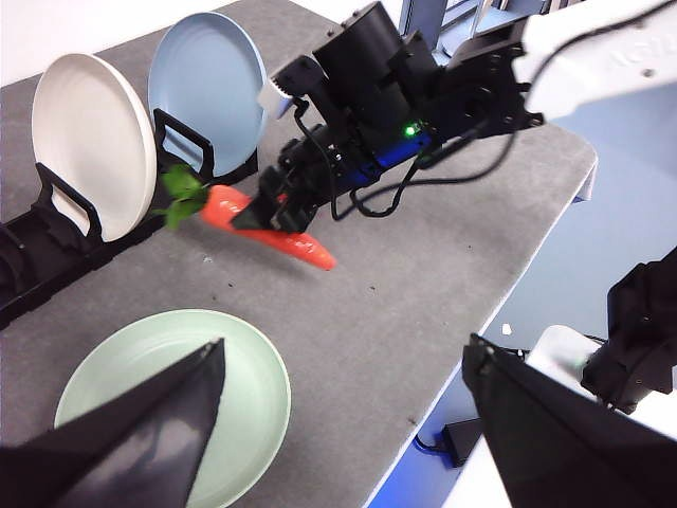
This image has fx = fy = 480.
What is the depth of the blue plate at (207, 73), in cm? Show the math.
Physical size ≈ 18.0 cm
Opposite edges: (164, 36), (261, 134)
Size in pixels = √((261 - 164)² + (134 - 36)²) = 138 px
Distance from the camera = focal length · physical size / size in pixels = 480 · 18.0 / 138 = 62.6 cm
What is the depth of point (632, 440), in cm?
7.7
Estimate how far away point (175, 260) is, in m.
0.562
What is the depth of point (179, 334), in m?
0.488
